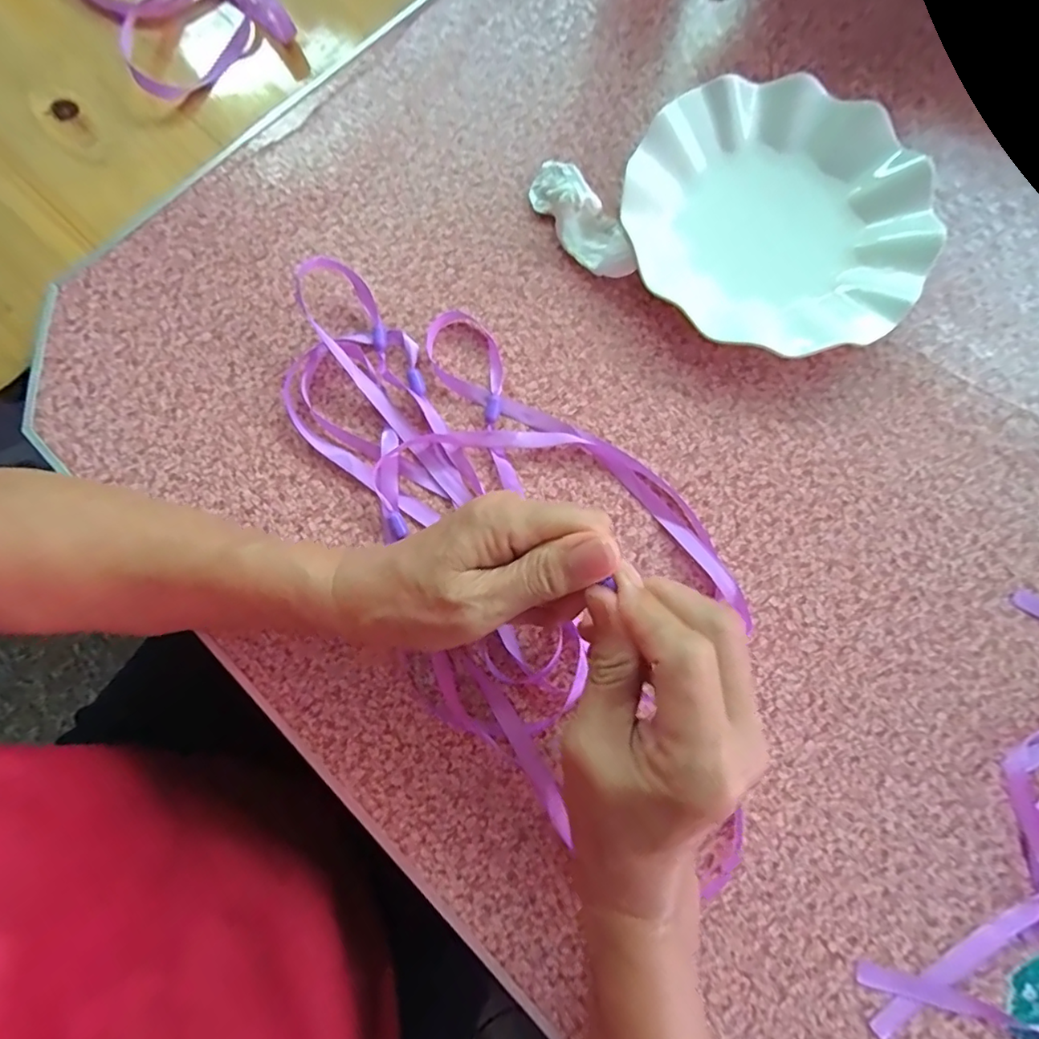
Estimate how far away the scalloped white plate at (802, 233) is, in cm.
33.9
